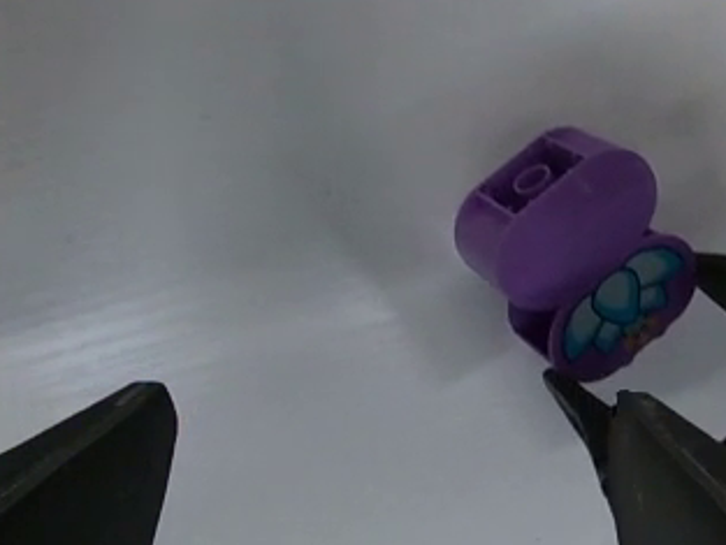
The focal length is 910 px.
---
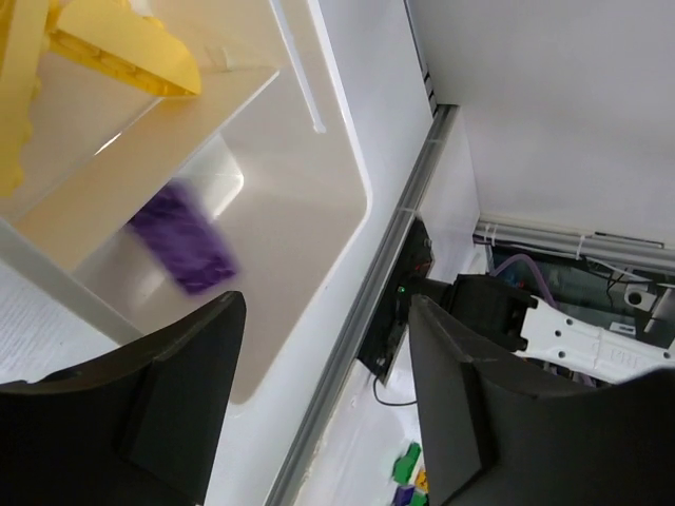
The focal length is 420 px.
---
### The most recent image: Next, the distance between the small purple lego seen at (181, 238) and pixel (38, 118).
7.6 centimeters

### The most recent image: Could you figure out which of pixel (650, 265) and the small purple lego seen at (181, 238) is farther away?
pixel (650, 265)

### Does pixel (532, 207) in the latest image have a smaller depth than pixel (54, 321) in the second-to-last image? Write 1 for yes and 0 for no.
0

